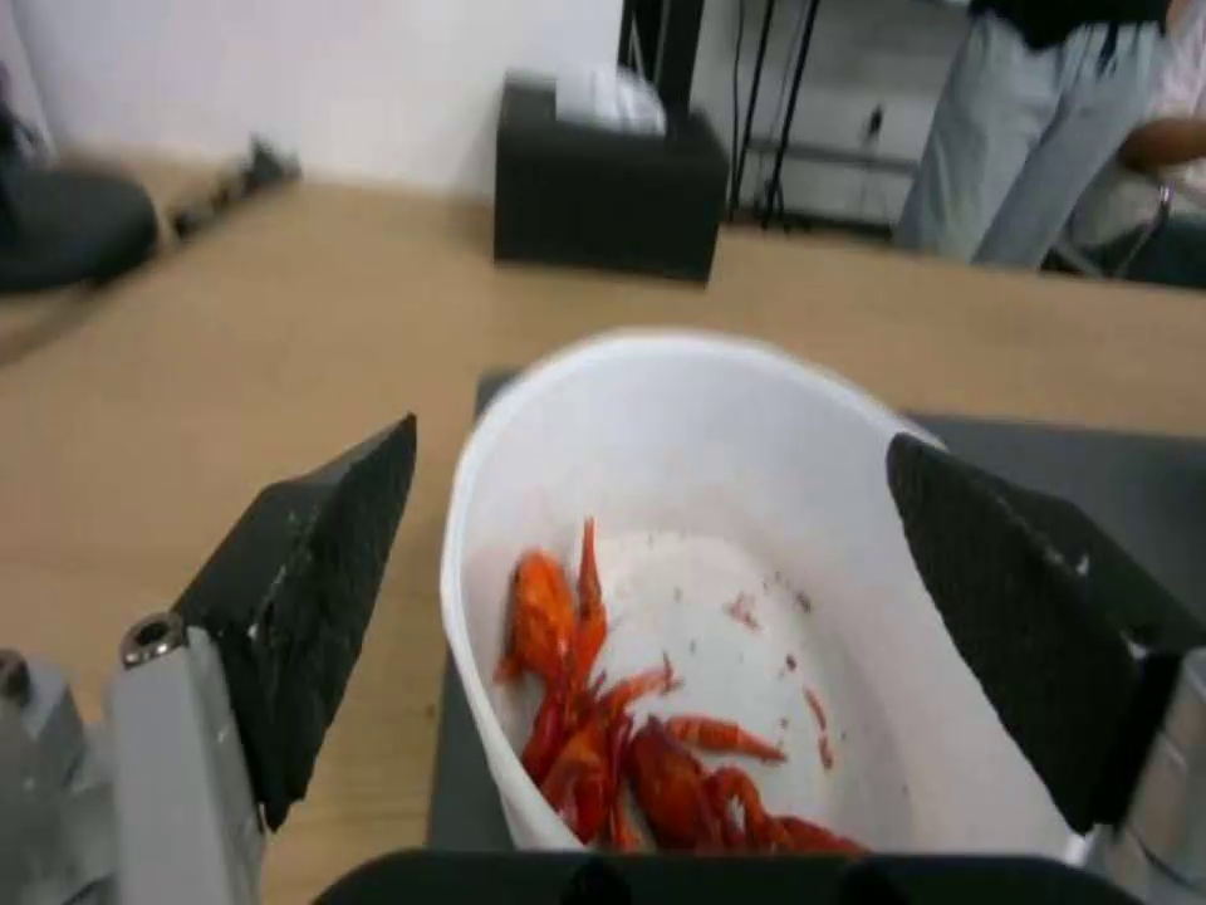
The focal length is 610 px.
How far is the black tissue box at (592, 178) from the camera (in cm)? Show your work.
True span ≈ 19.6 cm
Endpoints: (497, 168), (724, 192)
Span in the image = sqrt((724 - 497)^2 + (192 - 168)^2) = 228 px
Depth = focal length * true span / span in the image = 610 * 19.6 / 228 = 52.4 cm
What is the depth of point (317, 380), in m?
0.416
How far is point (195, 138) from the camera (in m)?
0.593
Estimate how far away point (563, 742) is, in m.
0.249
